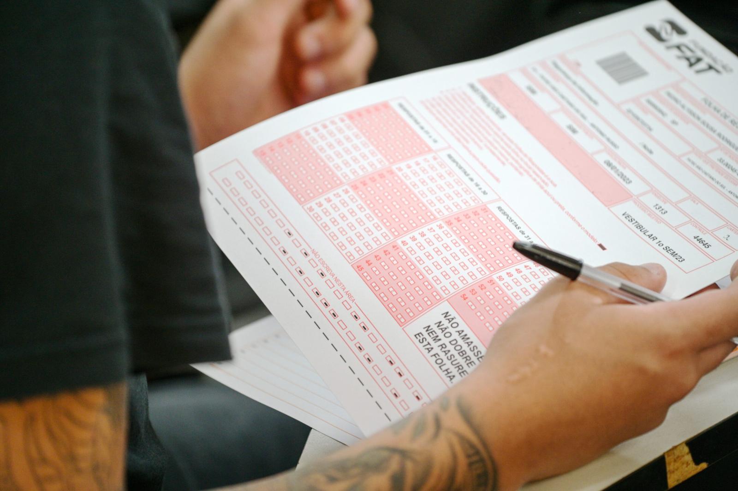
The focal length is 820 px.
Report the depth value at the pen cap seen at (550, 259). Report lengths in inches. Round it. 19 inches
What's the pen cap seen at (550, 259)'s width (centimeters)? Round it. 1 centimeter
